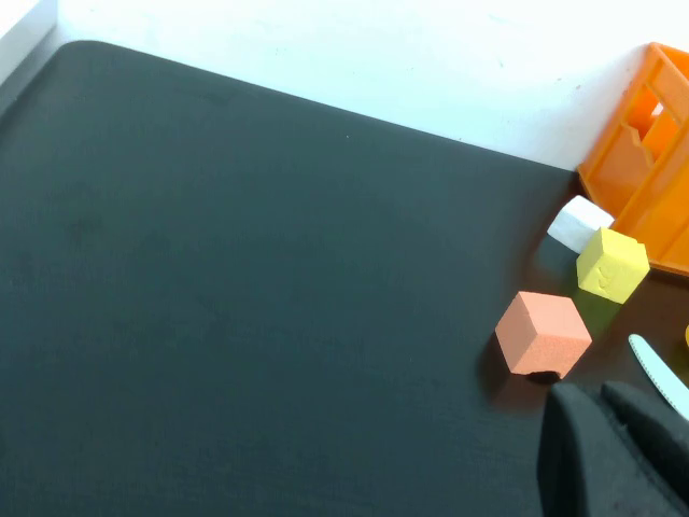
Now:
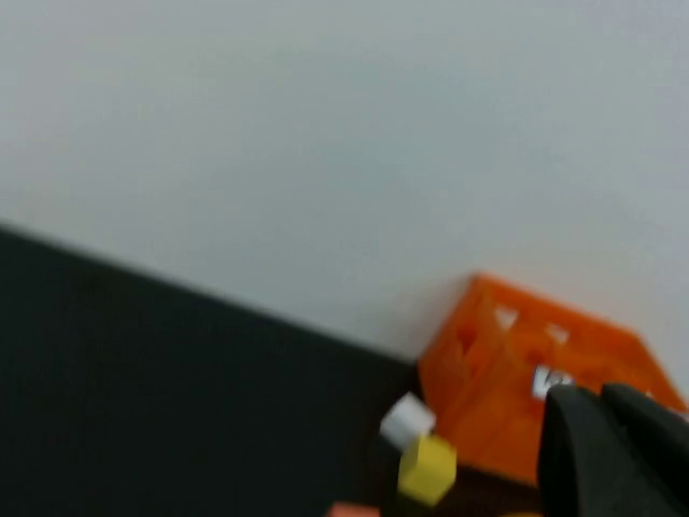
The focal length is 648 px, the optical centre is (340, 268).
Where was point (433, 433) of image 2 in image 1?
[612, 229]
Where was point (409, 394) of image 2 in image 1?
[576, 197]
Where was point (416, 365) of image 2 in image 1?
[577, 171]
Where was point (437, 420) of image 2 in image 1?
[613, 219]
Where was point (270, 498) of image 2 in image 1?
[443, 292]
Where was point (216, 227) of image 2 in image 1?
[341, 27]
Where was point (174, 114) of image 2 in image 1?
out of view
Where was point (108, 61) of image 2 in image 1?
out of view
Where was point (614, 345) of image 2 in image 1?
out of view
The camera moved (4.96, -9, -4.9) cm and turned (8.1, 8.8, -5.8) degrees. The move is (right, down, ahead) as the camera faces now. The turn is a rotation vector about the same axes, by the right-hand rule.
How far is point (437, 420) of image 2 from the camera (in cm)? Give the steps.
Match in image 1: (613, 219)
Lens distortion: small
Corrected for the turn = (613, 219) rotated by (-8.1, -8.8, 5.8) degrees = (501, 333)
Disparity in y = 333 - 420 = -87 px
Pixels from centre = 333 - 268 = 65 px
Depth = (focal length * move down - pixels from centre * move ahead) / disparity = (648 * (-9) - 65 * (-4.9)) / (-87) = (-5832 - (-318.5)) / (-87) = -5513.5 / (-87) = 63.4 cm
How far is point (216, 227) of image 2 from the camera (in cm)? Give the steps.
Match in image 1: (341, 27)
Lens distortion: small
Corrected for the turn = (341, 27) rotated by (-8.1, -8.8, 5.8) degrees = (262, 121)
Disparity in y = 121 - 227 = -106 px
Pixels from centre = 121 - 268 = -147 px
Depth = (focal length * move down - pixels from centre * move ahead) / disparity = (648 * (-9) - (-147) * (-4.9)) / (-106) = (-5832 - 720.3) / (-106) = -6552.3 / (-106) = 61.8 cm
